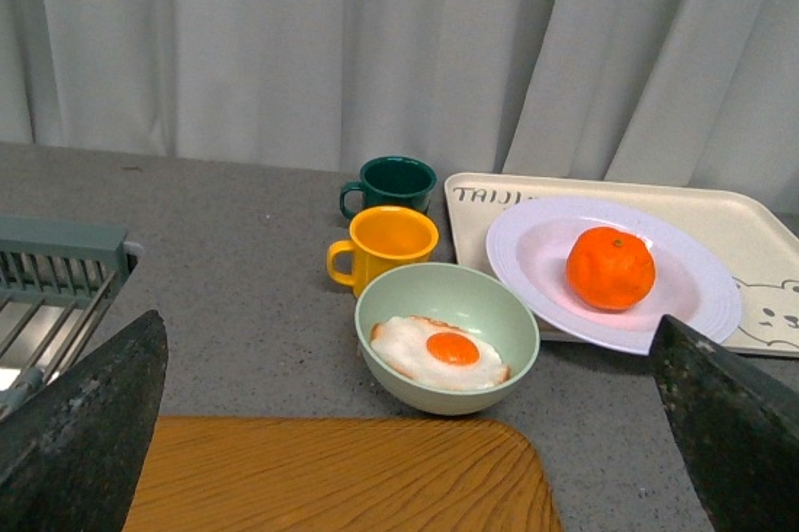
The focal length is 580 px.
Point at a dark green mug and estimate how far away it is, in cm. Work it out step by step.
Location: (395, 180)
Edges: (342, 189), (436, 182)
Apparent size = √((436 − 342)² + (189 − 182)²) = 94 px
Physical size ≈ 9.4 cm
Distance = focal length × physical size / apparent size = 580 × 9.4 / 94 = 58.0 cm
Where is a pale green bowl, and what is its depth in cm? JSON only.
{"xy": [453, 294], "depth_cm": 47.4}
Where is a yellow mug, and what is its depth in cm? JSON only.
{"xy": [391, 236], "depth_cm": 52.3}
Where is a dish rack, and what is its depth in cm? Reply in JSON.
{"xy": [5, 308], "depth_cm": 58.5}
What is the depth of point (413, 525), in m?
0.336
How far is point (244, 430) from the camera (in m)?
0.387
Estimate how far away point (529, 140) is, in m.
0.668
